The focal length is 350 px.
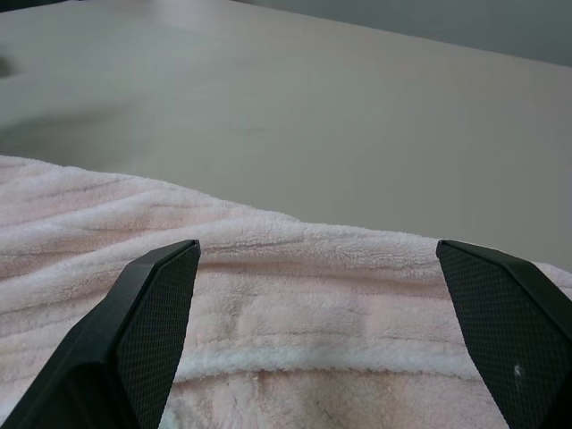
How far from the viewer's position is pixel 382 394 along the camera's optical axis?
13.3 cm

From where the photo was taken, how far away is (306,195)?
231mm

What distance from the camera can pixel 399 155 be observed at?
0.897 ft

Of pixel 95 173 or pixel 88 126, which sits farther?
pixel 88 126

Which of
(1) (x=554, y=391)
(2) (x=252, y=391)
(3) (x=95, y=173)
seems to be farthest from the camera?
(3) (x=95, y=173)

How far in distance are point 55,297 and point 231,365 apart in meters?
0.091

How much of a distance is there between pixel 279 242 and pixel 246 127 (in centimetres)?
16.1

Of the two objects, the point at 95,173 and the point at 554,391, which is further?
the point at 95,173

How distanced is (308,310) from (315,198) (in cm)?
8.8

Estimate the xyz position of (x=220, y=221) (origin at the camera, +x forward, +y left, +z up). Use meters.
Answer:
(0.180, 0.031, -0.004)

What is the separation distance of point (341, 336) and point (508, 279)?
89mm

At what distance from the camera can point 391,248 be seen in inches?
6.58

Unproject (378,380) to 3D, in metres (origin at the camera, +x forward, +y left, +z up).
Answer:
(0.137, -0.038, -0.065)

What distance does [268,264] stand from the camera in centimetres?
17.1

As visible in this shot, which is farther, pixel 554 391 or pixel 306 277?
pixel 306 277

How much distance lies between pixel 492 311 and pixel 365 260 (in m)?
0.090

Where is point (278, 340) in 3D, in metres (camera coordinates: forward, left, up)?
(0.148, 0.001, -0.053)

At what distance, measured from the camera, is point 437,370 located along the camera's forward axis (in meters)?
0.136

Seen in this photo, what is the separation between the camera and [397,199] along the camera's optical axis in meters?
0.230

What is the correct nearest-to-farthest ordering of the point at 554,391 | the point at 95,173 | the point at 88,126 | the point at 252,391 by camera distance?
the point at 554,391, the point at 252,391, the point at 95,173, the point at 88,126

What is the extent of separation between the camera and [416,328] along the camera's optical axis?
14.7 centimetres

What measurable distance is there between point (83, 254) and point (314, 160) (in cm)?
16.3

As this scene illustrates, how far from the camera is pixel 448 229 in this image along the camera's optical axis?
0.209 m
